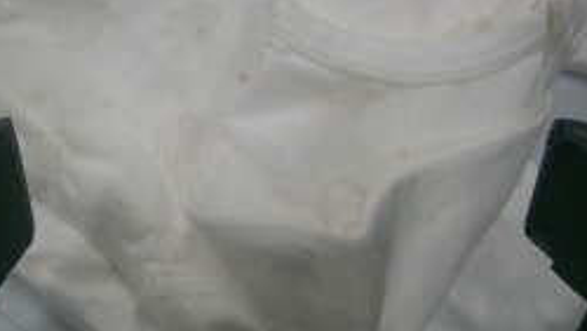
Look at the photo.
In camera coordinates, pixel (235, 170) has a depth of 14.1 cm.
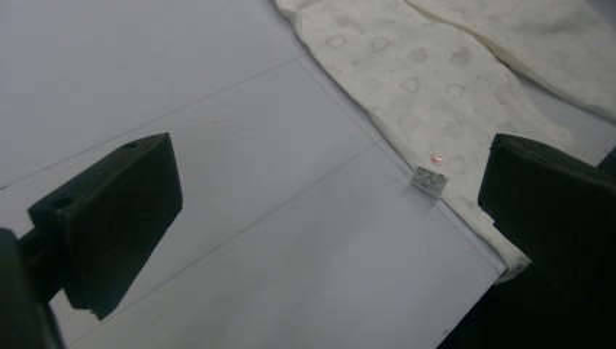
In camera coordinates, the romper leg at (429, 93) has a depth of 23.8 cm.
